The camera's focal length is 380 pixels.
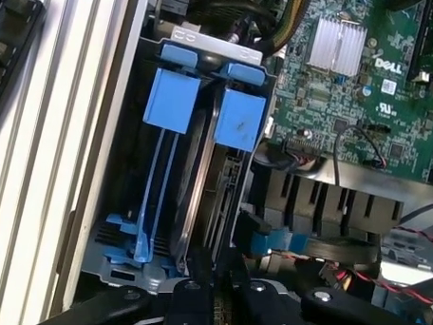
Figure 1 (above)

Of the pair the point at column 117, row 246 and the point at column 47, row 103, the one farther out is the point at column 47, row 103.
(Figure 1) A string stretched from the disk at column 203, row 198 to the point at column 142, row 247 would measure 1.7in.
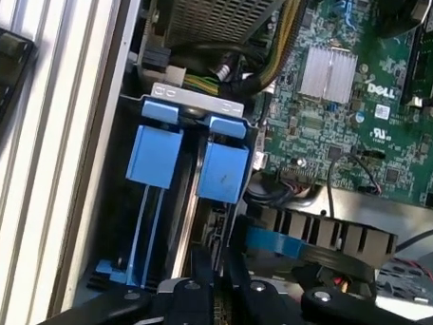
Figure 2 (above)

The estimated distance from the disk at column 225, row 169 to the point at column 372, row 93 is 8.6in.
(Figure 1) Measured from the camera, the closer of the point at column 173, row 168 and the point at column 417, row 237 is the point at column 173, row 168.
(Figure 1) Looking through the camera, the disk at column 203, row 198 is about 7.4in away.
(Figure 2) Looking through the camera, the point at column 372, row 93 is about 13.4in away.
